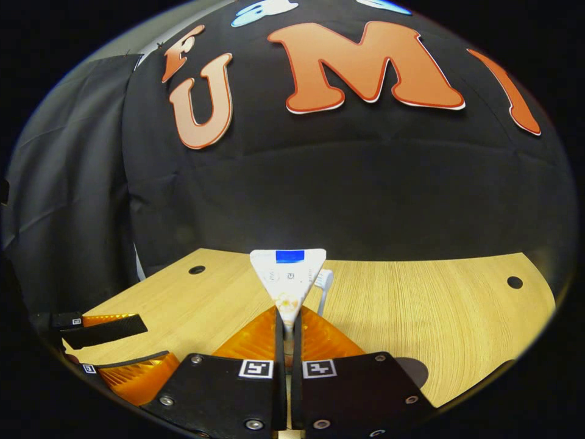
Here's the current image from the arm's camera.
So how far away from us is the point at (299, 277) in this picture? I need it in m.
0.126 metres.

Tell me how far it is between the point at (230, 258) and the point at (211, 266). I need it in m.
0.064 metres.

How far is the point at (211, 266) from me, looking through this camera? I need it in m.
0.499 metres.

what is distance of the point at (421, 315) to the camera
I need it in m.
0.223 metres.

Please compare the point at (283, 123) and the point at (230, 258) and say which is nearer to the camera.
The point at (283, 123).

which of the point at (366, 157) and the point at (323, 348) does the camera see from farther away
The point at (366, 157).

